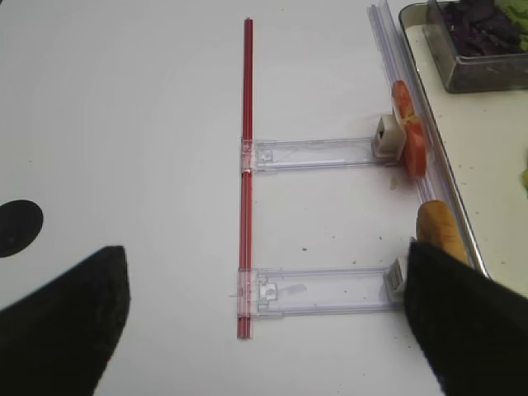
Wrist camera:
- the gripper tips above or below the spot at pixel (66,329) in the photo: above
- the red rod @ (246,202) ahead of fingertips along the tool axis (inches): 9.5
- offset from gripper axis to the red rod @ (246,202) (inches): left: 0.6 / down: 3.5
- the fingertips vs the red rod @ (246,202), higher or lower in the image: lower
